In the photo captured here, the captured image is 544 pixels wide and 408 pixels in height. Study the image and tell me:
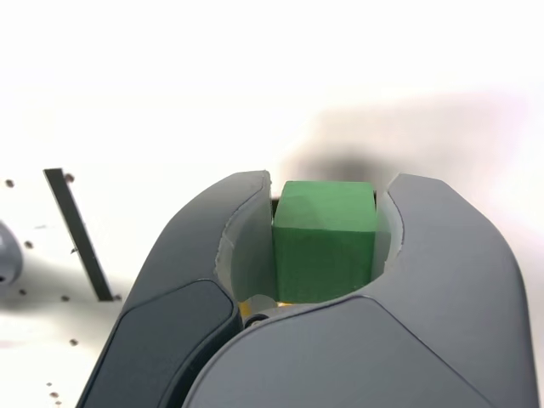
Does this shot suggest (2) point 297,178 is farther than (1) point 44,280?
No

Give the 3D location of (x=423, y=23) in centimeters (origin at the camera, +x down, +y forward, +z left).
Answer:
(-11.8, 21.3, -10.0)

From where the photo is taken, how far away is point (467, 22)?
0.689 ft

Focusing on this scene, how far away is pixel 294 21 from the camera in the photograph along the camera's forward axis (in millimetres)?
223

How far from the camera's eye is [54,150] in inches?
11.32

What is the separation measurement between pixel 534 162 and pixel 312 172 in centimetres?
16.1

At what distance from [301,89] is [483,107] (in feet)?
0.418

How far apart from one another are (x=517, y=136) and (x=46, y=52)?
0.356 m

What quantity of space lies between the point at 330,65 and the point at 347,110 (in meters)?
0.033

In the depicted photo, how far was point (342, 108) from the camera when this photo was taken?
24.2 cm

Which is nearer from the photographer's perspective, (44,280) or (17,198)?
(17,198)

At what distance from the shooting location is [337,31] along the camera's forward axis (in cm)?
22.2

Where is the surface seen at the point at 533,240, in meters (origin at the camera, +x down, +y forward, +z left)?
(0.029, 0.264, -0.212)

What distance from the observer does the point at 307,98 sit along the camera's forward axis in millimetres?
242

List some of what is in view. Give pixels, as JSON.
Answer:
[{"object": "block", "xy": [325, 240]}]

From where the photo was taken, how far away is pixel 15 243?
33.4 cm

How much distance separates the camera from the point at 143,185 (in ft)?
0.952

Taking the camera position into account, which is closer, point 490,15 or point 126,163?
point 490,15
